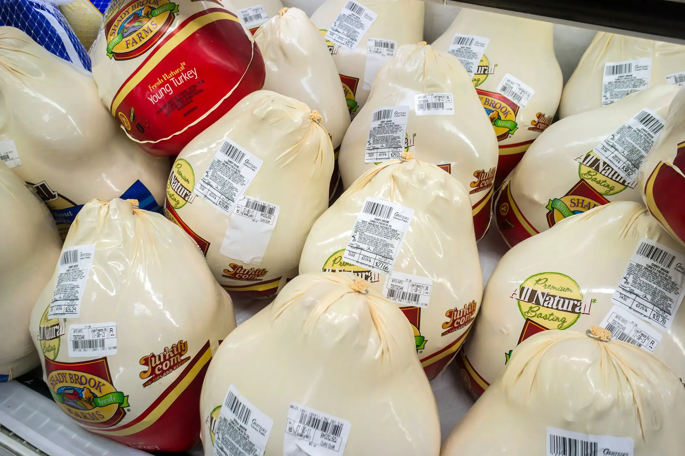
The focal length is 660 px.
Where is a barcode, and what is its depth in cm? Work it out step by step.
Pixel: (320, 423)
Opposite edges: (300, 416), (342, 431)
Size in pixels = √((342 - 300)² + (431 - 416)²) = 45 px
True size ≈ 4.8 cm
Distance from the camera = focal length × true size / size in pixels = 660 × 4.8 / 45 = 70.4 cm
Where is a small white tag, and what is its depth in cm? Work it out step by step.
Pixel: (378, 235)
Opposite edges: (363, 266), (394, 203)
Size in pixels = √((394 - 363)² + (266 - 203)²) = 70 px
True size ≈ 9.4 cm
Distance from the camera = focal length × true size / size in pixels = 660 × 9.4 / 70 = 88.6 cm
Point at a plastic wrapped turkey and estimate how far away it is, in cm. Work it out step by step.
Pixel: (131, 326)
Opposite edges: (118, 198), (141, 447)
Size in pixels = √((141 - 118)² + (447 - 198)²) = 250 px
True size ≈ 32.3 cm
Distance from the camera = focal length × true size / size in pixels = 660 × 32.3 / 250 = 85.3 cm
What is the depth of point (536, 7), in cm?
61.6
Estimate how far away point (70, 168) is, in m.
1.034
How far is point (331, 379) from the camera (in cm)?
72.9
